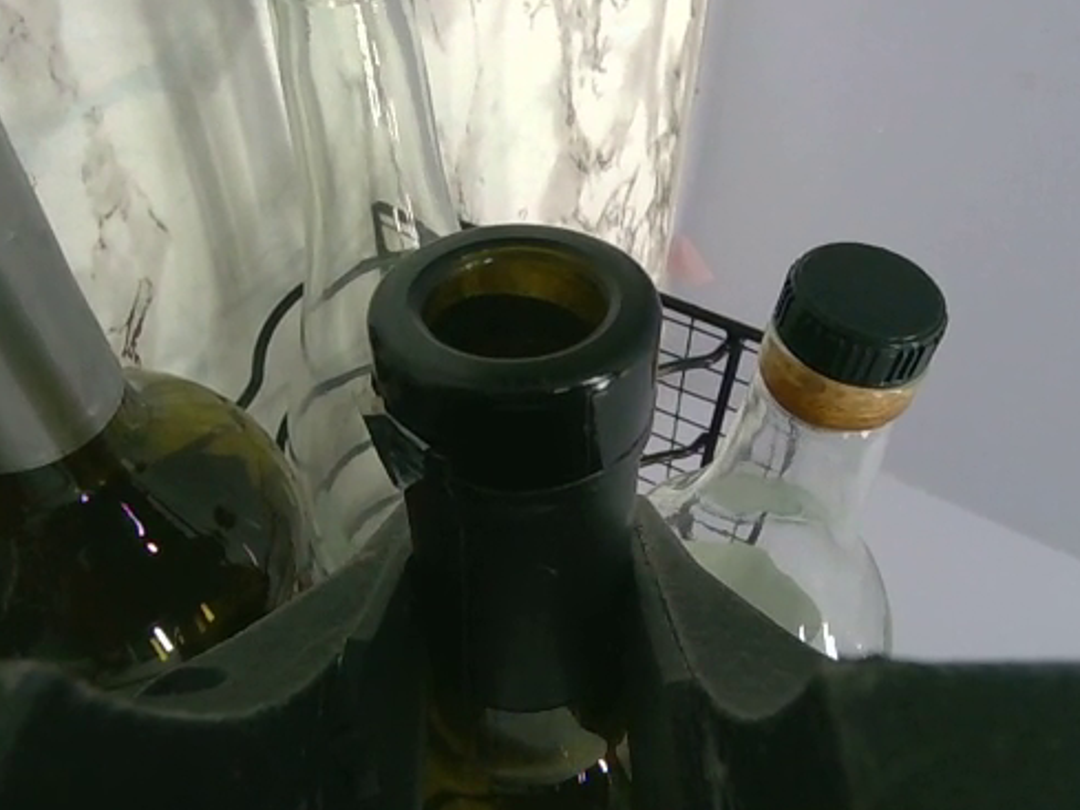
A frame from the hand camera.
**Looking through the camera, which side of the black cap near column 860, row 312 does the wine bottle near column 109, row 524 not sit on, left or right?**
right

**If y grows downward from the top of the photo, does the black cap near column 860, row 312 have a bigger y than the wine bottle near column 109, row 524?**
no

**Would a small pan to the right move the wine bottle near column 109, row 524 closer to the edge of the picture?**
yes

